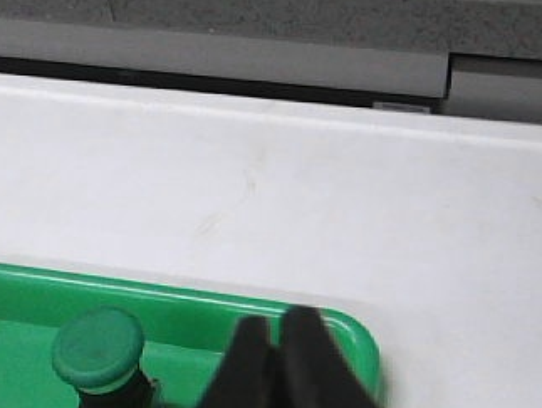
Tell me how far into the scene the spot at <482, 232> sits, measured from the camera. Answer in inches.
19.1in
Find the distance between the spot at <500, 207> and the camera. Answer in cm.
49.7cm
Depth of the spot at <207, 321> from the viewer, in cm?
42.8cm
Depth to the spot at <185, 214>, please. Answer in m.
0.507m
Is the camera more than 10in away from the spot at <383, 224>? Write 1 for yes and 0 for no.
1
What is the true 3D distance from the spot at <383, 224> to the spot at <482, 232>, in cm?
5.7cm
